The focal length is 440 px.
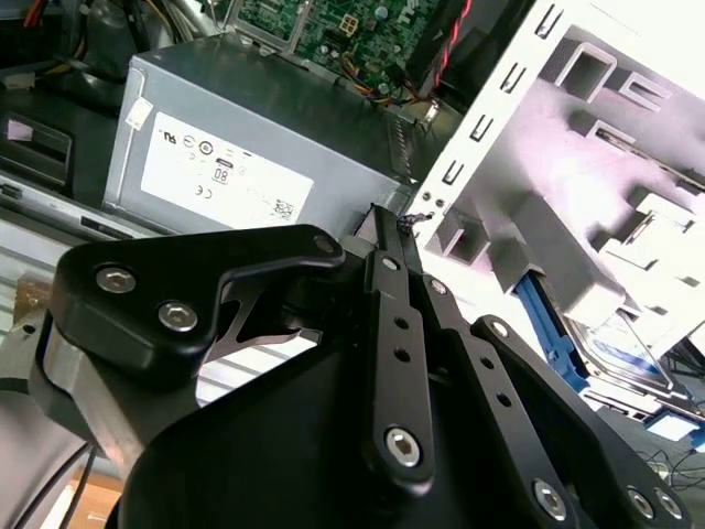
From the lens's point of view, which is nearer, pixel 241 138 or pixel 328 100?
pixel 241 138

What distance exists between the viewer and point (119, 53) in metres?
0.32

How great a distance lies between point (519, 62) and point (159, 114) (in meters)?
0.16

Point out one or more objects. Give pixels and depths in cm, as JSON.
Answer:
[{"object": "disk", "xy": [630, 349], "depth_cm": 32.6}]

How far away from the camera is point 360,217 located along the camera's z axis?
221 millimetres

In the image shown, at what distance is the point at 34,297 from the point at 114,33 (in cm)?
28.8

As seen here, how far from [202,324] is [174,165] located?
0.16 metres

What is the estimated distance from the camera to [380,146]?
24.8 centimetres

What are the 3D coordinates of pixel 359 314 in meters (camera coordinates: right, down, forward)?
(0.002, 0.012, 0.102)

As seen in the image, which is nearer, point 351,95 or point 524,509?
point 524,509

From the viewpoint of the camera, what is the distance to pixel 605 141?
328 millimetres

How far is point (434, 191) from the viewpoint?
0.20 metres

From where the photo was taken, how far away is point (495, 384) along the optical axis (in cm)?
8.7

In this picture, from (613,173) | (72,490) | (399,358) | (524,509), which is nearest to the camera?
(524,509)

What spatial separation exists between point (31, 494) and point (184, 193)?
1.141 feet

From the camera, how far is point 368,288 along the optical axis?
11.1 centimetres

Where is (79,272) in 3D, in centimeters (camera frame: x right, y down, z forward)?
(-4.5, 0.2, 7.2)

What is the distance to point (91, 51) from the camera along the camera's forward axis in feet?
1.05
